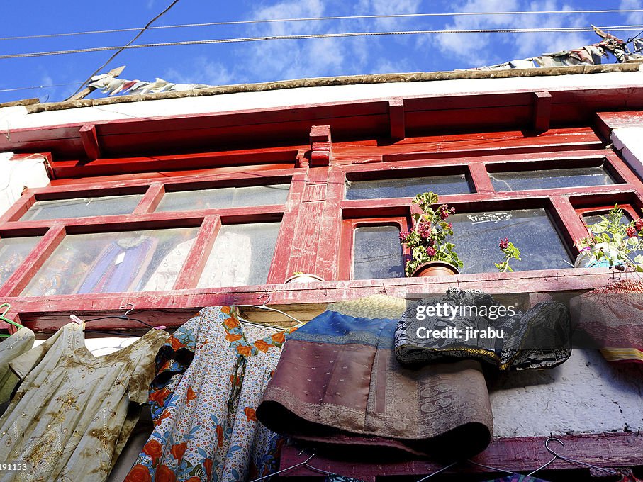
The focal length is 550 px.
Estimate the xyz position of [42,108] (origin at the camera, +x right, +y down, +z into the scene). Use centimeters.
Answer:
(-393, -186, 788)

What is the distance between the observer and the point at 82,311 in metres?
3.67

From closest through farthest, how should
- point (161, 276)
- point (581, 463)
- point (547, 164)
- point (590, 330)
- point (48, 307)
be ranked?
point (581, 463) < point (590, 330) < point (48, 307) < point (161, 276) < point (547, 164)

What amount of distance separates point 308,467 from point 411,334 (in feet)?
2.36

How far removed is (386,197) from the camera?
17.8ft

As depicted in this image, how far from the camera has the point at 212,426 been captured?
245cm

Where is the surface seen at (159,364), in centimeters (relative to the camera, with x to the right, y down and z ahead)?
(-86, 66, 295)

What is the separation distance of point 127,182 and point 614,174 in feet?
16.6

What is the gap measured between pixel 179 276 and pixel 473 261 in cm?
234

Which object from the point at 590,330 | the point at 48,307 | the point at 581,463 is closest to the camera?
the point at 581,463

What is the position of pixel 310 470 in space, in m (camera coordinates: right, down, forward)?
(-0.04, 0.85, 2.06)

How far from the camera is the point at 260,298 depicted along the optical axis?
3.47m

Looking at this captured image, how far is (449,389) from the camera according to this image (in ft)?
7.06

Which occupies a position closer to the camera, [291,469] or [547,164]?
[291,469]

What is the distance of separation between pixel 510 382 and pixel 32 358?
2.64 meters

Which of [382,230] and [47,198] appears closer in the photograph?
[382,230]

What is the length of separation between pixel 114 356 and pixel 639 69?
6.68 m

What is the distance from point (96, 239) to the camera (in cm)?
529

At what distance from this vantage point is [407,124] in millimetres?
6256

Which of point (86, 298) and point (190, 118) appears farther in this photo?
point (190, 118)

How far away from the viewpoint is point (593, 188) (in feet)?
16.2

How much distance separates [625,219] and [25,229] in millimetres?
5572

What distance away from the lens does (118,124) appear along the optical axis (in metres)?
6.51
